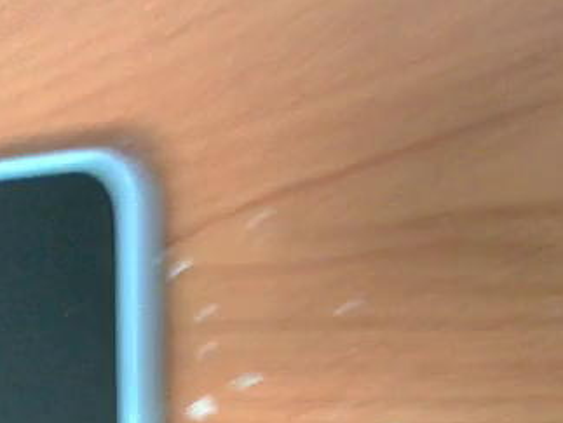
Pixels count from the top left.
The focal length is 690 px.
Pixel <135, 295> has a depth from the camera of 0.15 metres.
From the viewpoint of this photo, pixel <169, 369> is 0.16 metres away.
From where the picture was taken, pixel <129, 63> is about 0.18 metres away.
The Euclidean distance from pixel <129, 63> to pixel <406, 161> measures 0.08 metres.
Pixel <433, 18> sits 0.14 metres from the camera.
